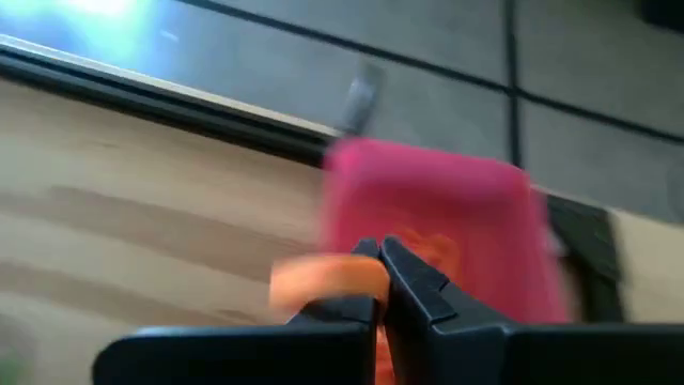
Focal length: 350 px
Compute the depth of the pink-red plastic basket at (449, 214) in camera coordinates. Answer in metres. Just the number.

0.239

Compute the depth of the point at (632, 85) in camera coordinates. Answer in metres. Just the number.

1.969

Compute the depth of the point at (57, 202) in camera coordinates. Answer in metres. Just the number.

0.225

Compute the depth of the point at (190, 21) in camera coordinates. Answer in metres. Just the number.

1.578

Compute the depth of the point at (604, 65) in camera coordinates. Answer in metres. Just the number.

2.020

